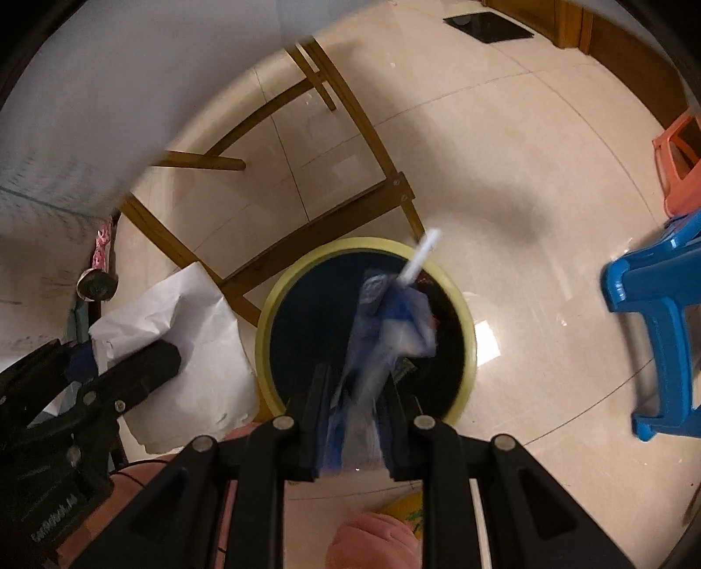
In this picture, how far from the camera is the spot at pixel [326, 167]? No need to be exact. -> approximately 60 centimeters
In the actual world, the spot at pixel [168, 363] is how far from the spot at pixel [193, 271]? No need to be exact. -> approximately 5 centimeters
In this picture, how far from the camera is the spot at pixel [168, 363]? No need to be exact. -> approximately 9 centimeters
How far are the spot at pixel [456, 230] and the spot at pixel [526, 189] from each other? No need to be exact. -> approximately 18 centimeters
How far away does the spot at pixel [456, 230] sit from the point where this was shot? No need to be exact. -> approximately 47 centimeters
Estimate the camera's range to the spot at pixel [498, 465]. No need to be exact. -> approximately 6 centimeters
